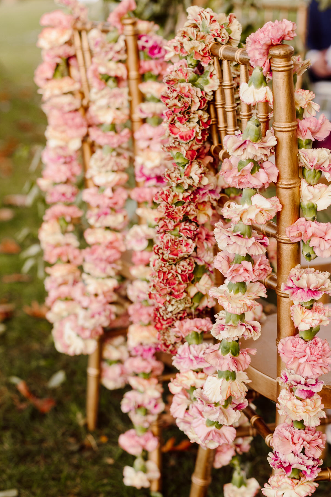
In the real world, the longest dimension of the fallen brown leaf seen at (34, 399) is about 0.09 m.
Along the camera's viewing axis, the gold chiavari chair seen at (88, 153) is 1.46 m out.
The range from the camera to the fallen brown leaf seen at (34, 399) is 1.64 m.
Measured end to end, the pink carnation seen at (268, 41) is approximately 0.07 m.
